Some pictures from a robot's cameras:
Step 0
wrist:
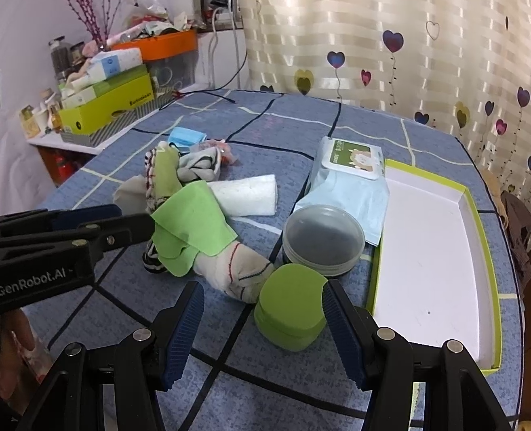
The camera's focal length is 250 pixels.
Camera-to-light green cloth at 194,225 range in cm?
22.3 cm

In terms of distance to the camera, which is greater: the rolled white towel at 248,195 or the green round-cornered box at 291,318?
The rolled white towel

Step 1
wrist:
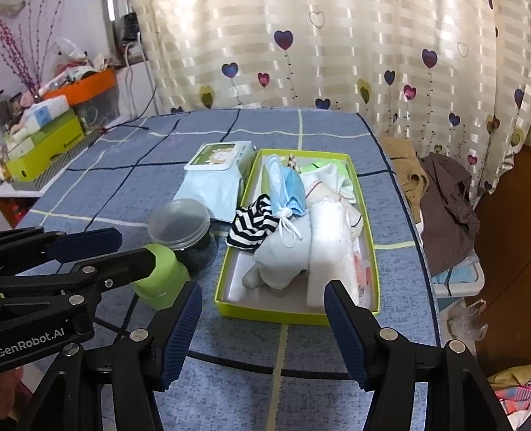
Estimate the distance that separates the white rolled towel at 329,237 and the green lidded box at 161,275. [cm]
15.6 cm

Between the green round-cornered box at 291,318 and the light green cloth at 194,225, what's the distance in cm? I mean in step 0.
12.4 cm

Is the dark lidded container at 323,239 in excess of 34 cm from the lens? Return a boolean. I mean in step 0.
False

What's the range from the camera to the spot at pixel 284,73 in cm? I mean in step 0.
62.5 cm

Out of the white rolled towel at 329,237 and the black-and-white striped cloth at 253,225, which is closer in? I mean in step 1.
The white rolled towel

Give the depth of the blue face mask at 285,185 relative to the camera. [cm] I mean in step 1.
26.0 cm

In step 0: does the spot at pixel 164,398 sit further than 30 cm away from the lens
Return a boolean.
False

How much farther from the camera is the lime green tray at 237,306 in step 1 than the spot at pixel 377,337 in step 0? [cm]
14.3 cm

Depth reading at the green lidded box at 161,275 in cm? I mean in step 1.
20.5 cm

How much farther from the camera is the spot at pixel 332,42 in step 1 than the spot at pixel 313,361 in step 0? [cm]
37.3 cm

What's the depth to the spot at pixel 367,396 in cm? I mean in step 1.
16.2 cm

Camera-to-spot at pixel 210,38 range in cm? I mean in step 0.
67.7 cm

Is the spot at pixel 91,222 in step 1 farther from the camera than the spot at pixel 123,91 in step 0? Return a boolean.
False

